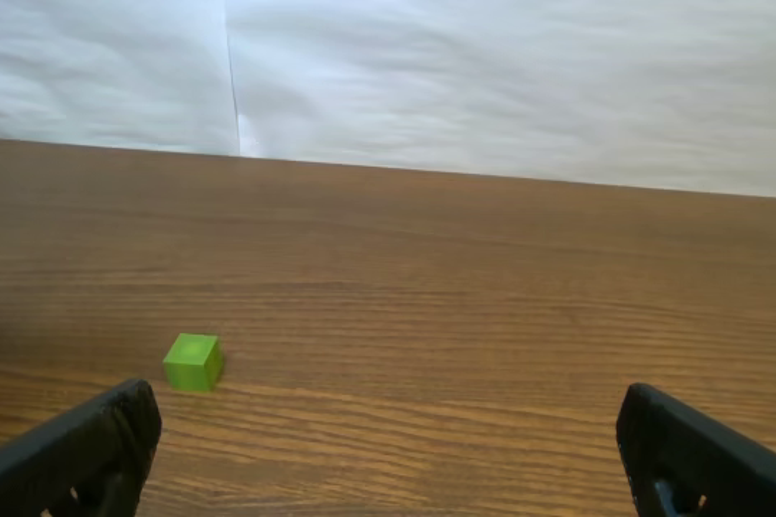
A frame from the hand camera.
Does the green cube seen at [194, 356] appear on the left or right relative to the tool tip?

left

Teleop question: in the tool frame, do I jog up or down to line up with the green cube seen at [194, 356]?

down

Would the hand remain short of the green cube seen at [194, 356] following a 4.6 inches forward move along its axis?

yes

